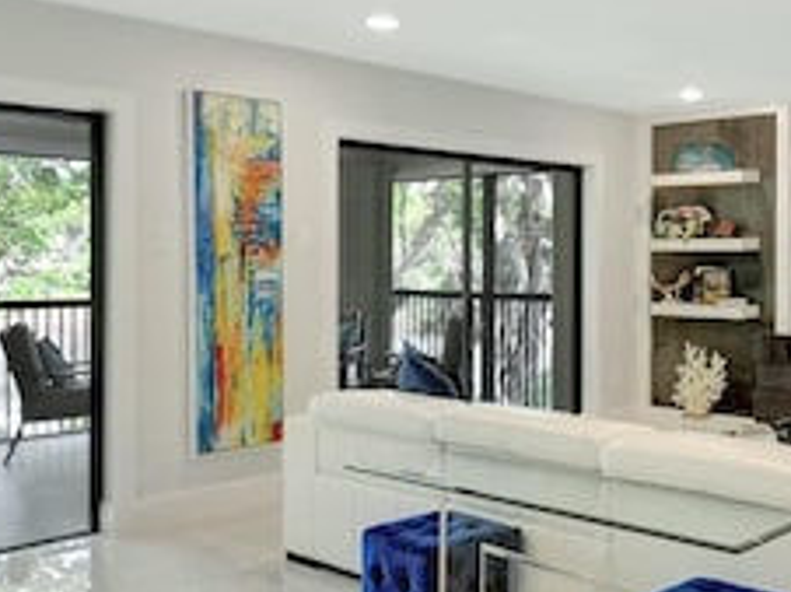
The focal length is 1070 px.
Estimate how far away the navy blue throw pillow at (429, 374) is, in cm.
470.3
